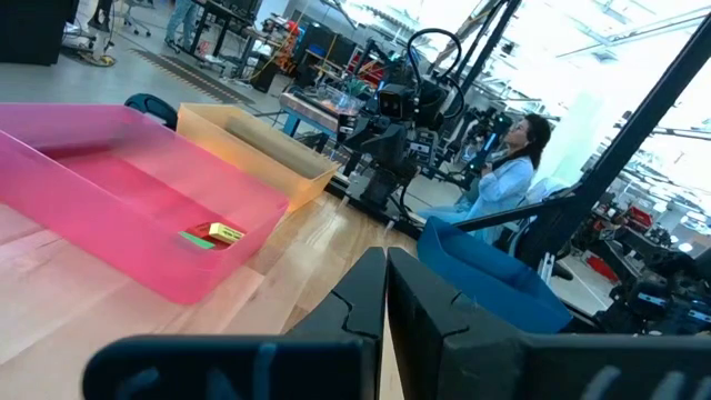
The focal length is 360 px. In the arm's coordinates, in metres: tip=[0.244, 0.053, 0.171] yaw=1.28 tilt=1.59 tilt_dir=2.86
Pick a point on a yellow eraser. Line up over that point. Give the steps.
Yellow eraser: at (220, 232)
Where the gripper would land: below the image
Gap right in the image ≈ -0.102 m
Gap up in the image ≈ 0.294 m
Image right, in the arm's axes = (cos(yaw), sin(yaw)) = (cos(1.28), sin(1.28)) = (0.287, 0.958)
Image up, in the arm's axes = (-sin(yaw), cos(yaw)) = (-0.958, 0.287)
Move = gap right × image right + gap up × image up = -0.102 × (0.287, 0.958) + 0.294 × (-0.958, 0.287) = (-0.311, -0.013) m
New position = tip + move = (0.244, 0.053) + (-0.311, -0.013) = (-0.067, 0.040) m
Distance to move = √((-0.311)² + (-0.013)²) = 0.311 m
Lined up to begin with (within 0.02 m)? 0.311 ≥ 0.02, so no
